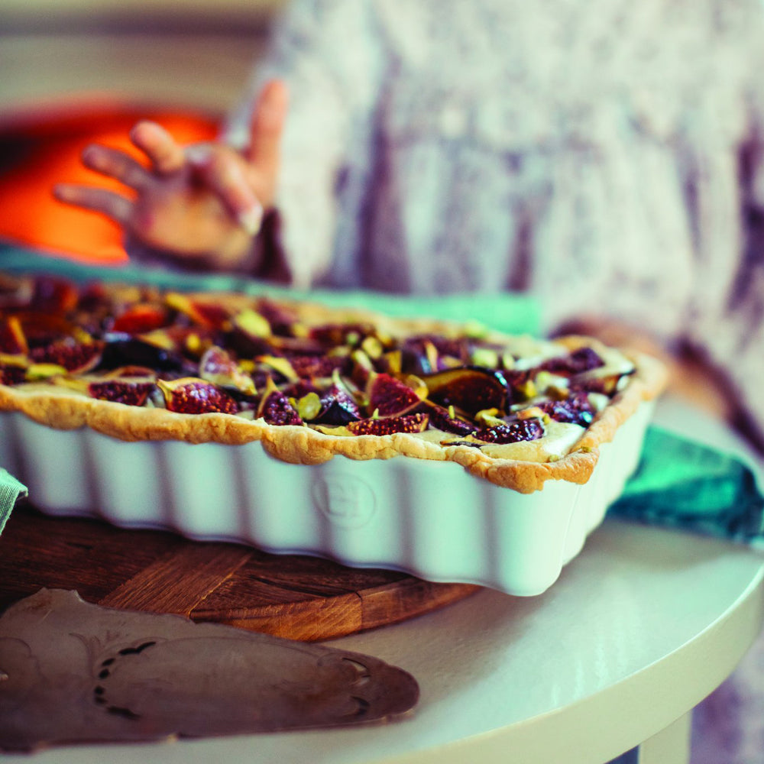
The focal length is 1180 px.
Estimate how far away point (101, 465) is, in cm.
48.9
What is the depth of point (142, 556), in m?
0.472
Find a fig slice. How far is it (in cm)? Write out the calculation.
Location: (502, 434)
Edges: (441, 444), (543, 427)
Span in the image = √((543 - 441)² + (444 - 427)²) = 103 px
Real span ≈ 4.0 cm
Distance = focal length × real span / span in the image = 1180 × 4.0 / 103 = 45.8 cm
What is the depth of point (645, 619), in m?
0.448
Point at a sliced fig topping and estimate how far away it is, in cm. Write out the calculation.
Location: (138, 354)
Edges: (104, 348), (186, 364)
Span in the image = √((186 - 104)² + (364 - 348)²) = 84 px
Real span ≈ 3.8 cm
Distance = focal length × real span / span in the image = 1180 × 3.8 / 84 = 53.4 cm
